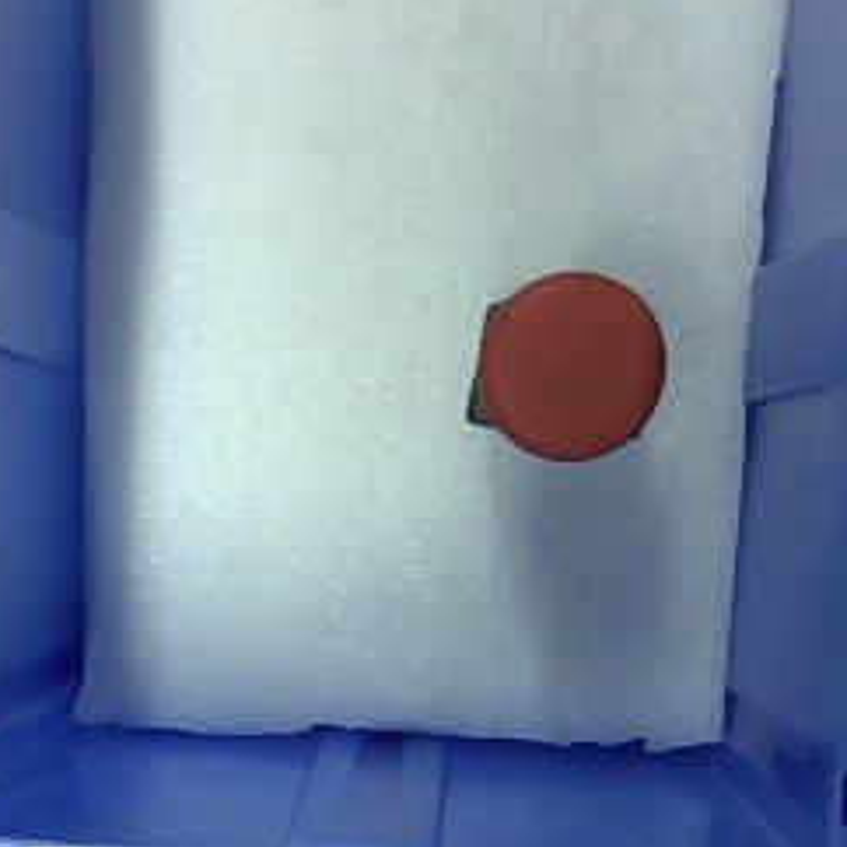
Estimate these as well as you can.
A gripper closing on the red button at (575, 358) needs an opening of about 0.037 m.
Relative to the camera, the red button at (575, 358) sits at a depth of 0.328 m.
